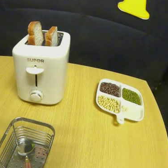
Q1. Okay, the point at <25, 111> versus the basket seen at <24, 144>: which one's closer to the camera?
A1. Looks like the basket seen at <24, 144>.

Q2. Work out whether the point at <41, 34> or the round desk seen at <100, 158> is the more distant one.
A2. The point at <41, 34>, by depth.

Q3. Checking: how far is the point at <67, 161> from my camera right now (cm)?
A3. Maybe 25.4 cm.

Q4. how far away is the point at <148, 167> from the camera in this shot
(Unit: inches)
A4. Around 11.0 in.

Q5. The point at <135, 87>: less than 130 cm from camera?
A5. yep

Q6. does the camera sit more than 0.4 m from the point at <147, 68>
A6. yep

